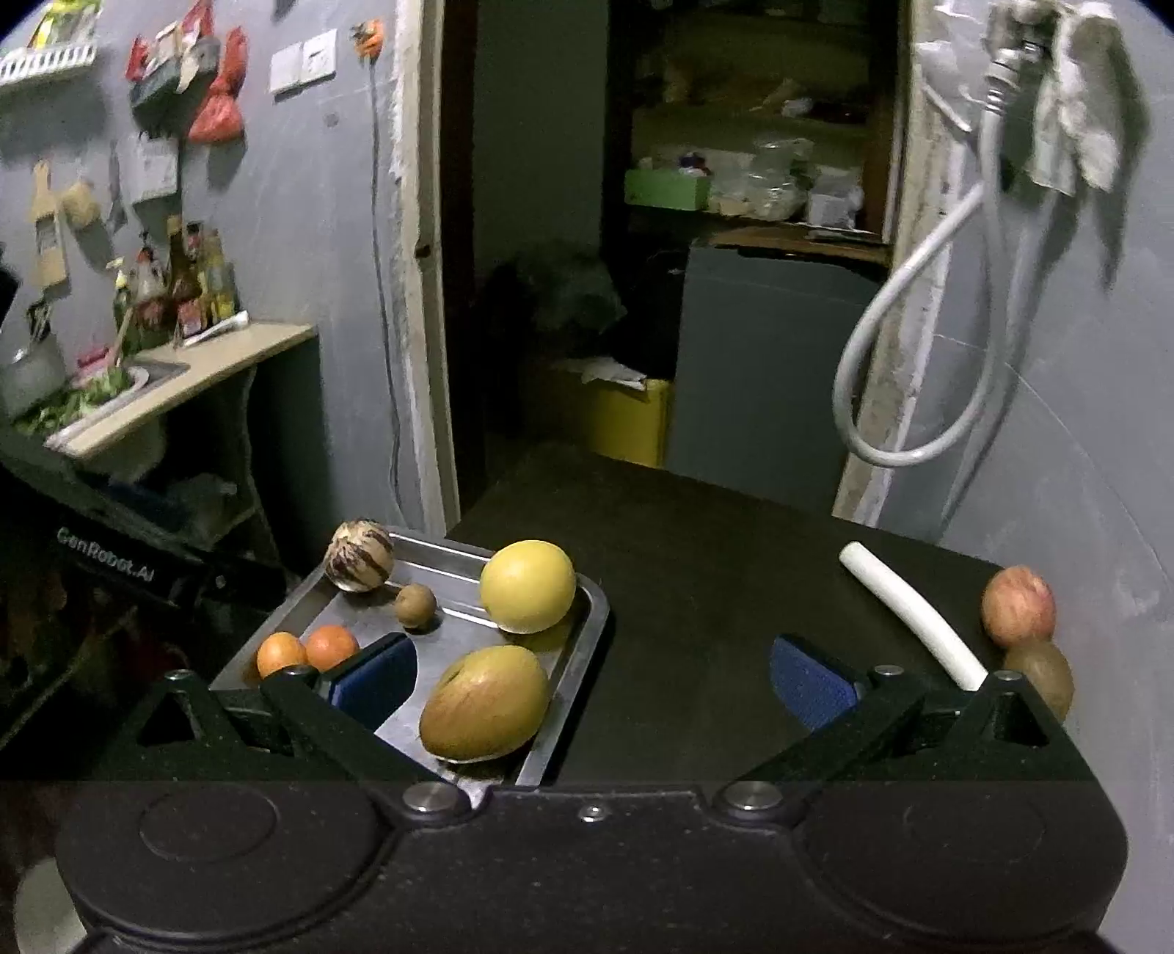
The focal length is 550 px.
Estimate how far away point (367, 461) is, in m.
1.058
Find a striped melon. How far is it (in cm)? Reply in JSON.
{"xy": [360, 555], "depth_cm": 34.6}
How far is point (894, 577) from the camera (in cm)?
37.1
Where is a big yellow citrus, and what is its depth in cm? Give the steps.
Location: (527, 585)
Endpoints: (479, 587), (577, 587)
Span in the image = 577 - 479 = 98 px
Actual span ≈ 6.1 cm
Distance = focal length × actual span / span in the image = 550 × 6.1 / 98 = 34.2 cm
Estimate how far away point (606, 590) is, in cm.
39.1
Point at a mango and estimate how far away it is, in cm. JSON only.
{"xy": [486, 703], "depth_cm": 25.2}
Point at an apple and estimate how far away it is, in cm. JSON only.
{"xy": [1018, 606], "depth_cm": 31.1}
